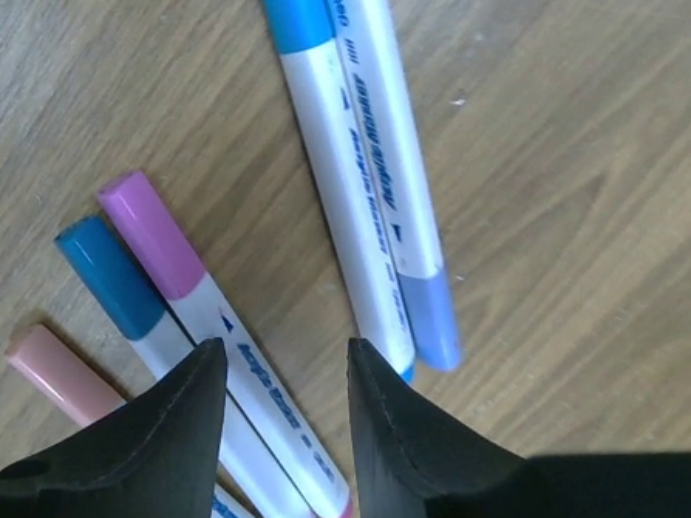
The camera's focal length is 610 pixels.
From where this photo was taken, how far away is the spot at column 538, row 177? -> 6.4 in.
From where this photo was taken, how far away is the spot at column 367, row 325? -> 6.4 in.
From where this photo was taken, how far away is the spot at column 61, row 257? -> 5.7 in.
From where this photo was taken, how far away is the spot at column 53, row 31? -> 5.0 in.
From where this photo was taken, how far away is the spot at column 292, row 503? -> 7.0 in.
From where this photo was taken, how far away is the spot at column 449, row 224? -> 6.4 in.
